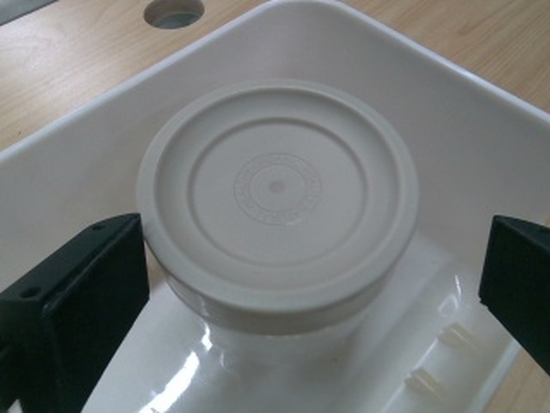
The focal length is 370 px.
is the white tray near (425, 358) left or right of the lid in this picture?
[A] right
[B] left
A
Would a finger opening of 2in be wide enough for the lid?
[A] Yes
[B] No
B
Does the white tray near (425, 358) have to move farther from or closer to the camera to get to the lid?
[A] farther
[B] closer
B
